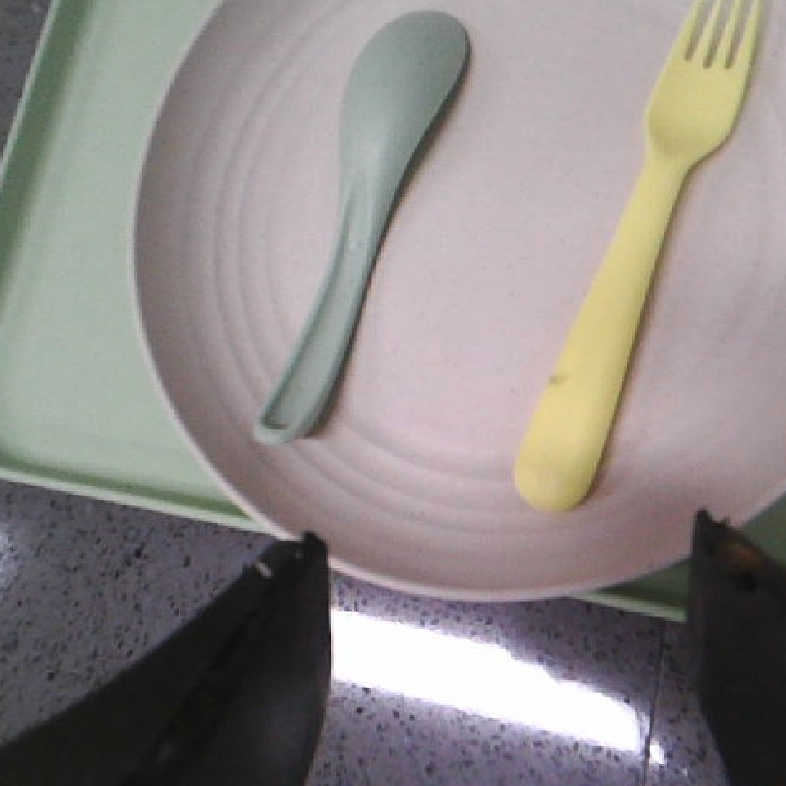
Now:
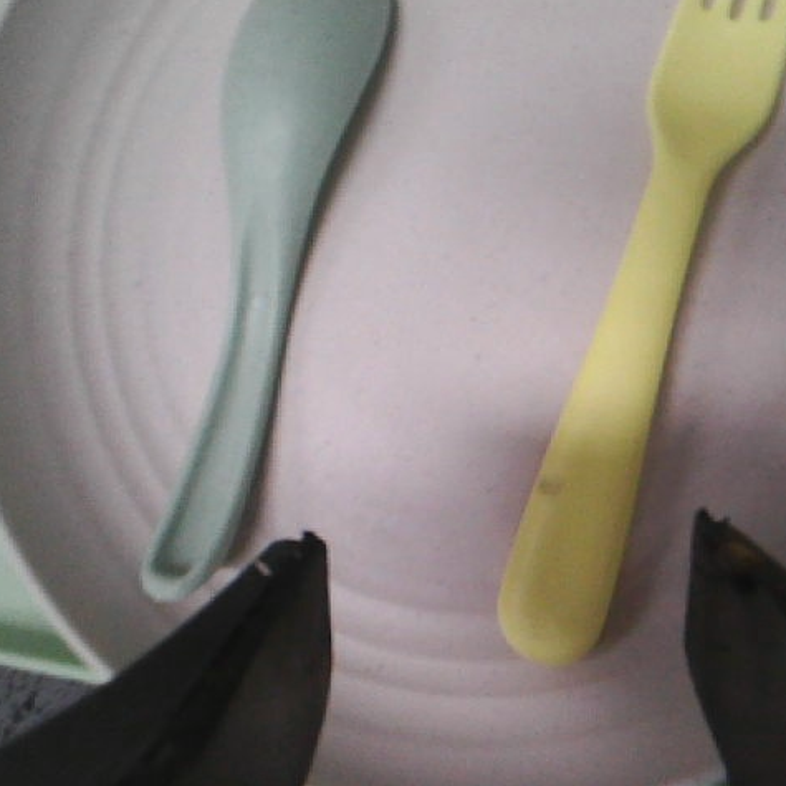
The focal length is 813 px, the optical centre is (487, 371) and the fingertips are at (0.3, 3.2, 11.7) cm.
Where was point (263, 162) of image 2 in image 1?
[367, 147]
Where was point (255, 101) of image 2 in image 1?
[366, 103]
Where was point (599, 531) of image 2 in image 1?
[592, 415]
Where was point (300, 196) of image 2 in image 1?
[391, 172]
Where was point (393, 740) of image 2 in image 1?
[430, 556]
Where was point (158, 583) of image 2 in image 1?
[265, 433]
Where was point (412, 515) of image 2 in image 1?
[454, 406]
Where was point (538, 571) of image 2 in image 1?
[544, 442]
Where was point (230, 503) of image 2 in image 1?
[321, 386]
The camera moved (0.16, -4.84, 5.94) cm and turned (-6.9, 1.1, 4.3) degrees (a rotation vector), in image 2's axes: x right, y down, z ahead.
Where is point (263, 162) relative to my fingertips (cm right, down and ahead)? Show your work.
Match in image 1: (367, 147)
Lens distortion: small
Corrected for the turn = (367, 147) rotated by (6.9, -1.1, -4.3) degrees = (325, 48)
Disparity in y = 48 - 162 = -114 px
Pixels from centre = 48 - 371 = -323 px
Depth = (focal length * move down - pixels from centre * move ahead) / disparity = (813 * (-4.84) - (-323) * 5.94) / (-114) = (-3934.92 - (-1918.62)) / (-114) = -2016.3 / (-114) = 17.7 cm
Right of the camera = (x - centre x) * depth / focal length = (263 - 487) * 17.7 / 813 = -4.9 cm
Down from the camera = (y - centre y) * depth / focal length = (162 - 371) * 17.7 / 813 = -4.6 cm
From the fingertips = (right, down, depth) - fingertips = (-4.9, -4.6, 17.7) - (0.3, 3.2, 11.7) = (-5.2, -7.8, 6.0) cm
Would the fingertips close on that exact spot? no
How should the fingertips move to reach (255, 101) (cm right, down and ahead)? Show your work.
Match in image 1: (366, 103)
Lens distortion: small
Corrected for the turn = (366, 103) rotated by (6.9, -1.1, -4.3) degrees = (319, 0)
Disparity in y = 0 - 101 = -101 px
Pixels from centre = 0 - 371 = -371 px
Depth = (focal length * move down - pixels from centre * move ahead) / disparity = (813 * (-4.84) - (-371) * 5.94) / (-101) = (-3934.92 - (-2203.74)) / (-101) = -1731.18 / (-101) = 17.1 cm
Right of the camera = (x - centre x) * depth / focal length = (255 - 487) * 17.1 / 813 = -4.9 cm
Down from the camera = (y - centre y) * depth / focal length = (101 - 371) * 17.1 / 813 = -5.7 cm
From the fingertips = (right, down, depth) - fingertips = (-4.9, -5.7, 17.1) - (0.3, 3.2, 11.7) = (-5.2, -8.9, 5.4) cm
Would the fingertips close on that exact spot? no
